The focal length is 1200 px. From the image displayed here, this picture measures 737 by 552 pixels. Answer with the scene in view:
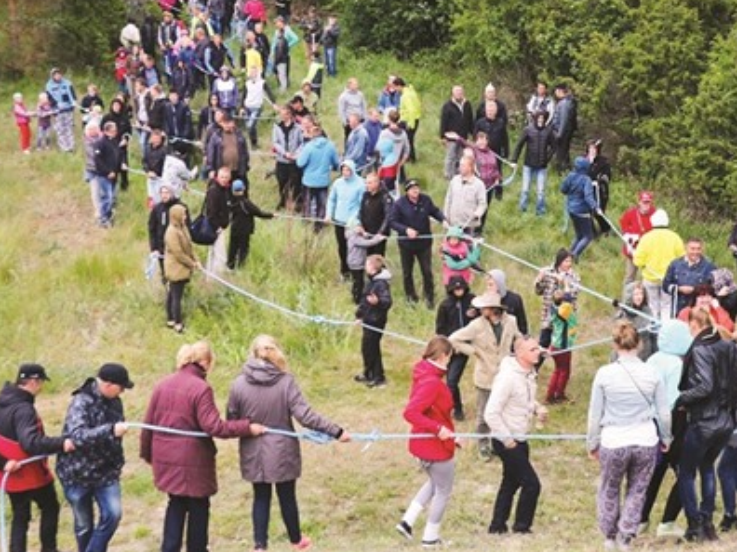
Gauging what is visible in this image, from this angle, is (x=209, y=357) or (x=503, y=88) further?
(x=503, y=88)

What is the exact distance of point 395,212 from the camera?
50.4 ft

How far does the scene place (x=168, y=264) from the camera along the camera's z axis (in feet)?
50.0

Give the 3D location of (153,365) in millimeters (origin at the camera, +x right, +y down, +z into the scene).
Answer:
(-2663, 1108, 15079)

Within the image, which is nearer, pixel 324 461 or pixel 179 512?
pixel 179 512

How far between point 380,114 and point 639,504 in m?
11.6

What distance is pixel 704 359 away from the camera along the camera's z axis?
8767 mm

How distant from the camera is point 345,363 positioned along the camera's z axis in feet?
49.0

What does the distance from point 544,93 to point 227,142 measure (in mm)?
5672

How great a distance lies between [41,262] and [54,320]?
2.36 meters

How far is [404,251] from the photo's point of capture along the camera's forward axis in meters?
15.8

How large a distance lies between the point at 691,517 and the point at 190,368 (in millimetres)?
4024

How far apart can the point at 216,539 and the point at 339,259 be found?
712 cm

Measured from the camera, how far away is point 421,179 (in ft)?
69.0

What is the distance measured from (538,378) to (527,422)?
17.4 ft

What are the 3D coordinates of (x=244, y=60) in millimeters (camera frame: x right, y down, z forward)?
(-2712, -4742, 26454)

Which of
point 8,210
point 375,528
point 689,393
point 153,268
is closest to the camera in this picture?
point 689,393

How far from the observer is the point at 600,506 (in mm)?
8933

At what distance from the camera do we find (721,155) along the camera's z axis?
59.0 feet

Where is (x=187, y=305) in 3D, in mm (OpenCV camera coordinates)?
(-2407, 395, 16111)

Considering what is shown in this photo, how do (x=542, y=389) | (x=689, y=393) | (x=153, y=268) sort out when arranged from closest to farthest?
(x=689, y=393), (x=542, y=389), (x=153, y=268)

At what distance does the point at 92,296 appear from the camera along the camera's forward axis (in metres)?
17.1

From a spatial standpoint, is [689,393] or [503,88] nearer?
[689,393]
